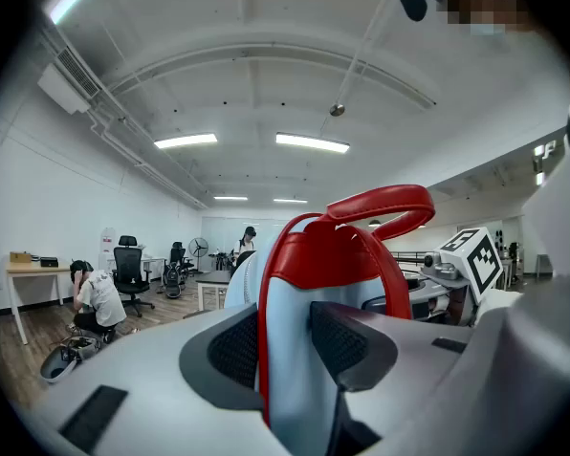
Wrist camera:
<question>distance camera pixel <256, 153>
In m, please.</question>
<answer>approximately 3.799 m</answer>
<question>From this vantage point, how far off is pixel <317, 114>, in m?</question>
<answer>approximately 2.370 m</answer>
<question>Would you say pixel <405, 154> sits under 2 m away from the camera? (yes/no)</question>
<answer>no</answer>
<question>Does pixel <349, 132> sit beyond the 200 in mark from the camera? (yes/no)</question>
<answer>no</answer>
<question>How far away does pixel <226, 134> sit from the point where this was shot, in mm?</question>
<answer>approximately 2968 mm</answer>
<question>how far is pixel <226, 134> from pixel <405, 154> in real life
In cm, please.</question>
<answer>approximately 468.9 cm</answer>
